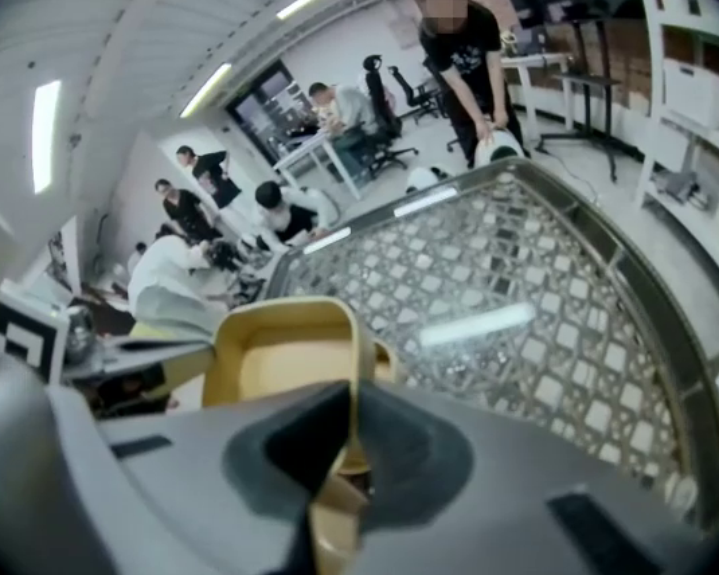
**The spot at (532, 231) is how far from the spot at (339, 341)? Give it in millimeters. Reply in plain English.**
In the real scene, the spot at (339, 341) and the spot at (532, 231) are separated by 286 mm, point to point.

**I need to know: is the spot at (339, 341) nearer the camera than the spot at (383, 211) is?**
Yes

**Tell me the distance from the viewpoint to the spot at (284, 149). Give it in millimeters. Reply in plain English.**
The scene depth at the spot at (284, 149) is 1645 mm.

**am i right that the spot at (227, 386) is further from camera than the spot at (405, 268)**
No

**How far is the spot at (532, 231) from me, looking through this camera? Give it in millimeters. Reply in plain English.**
The spot at (532, 231) lies at roughly 219 mm from the camera.

